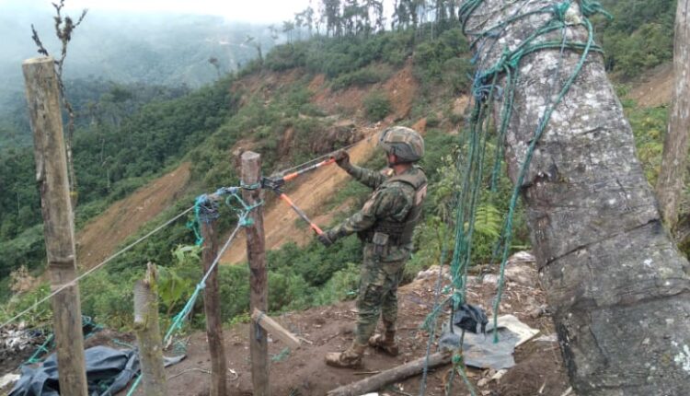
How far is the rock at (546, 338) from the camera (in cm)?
412.9
